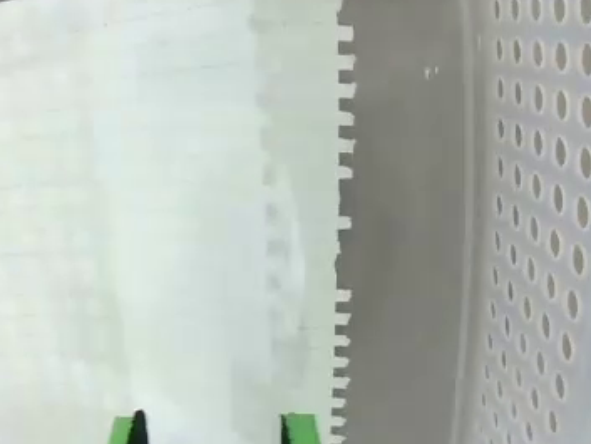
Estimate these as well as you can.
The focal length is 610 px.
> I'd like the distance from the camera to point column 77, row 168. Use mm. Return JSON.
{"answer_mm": 181}
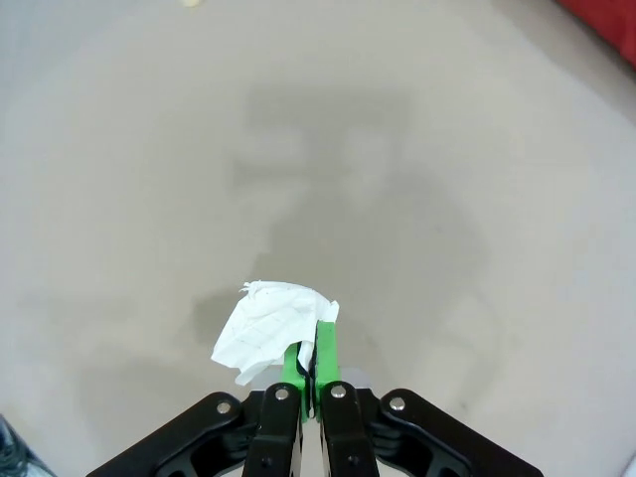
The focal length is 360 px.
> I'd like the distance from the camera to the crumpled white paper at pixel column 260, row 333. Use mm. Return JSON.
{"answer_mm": 140}
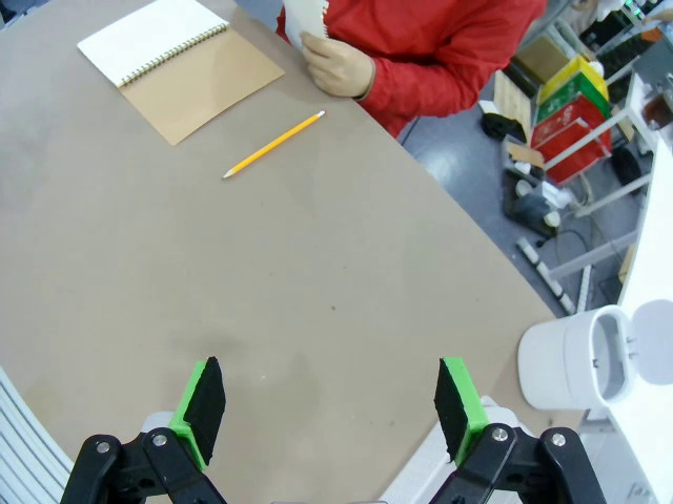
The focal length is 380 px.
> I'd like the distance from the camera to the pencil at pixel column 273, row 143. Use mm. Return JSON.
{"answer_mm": 471}
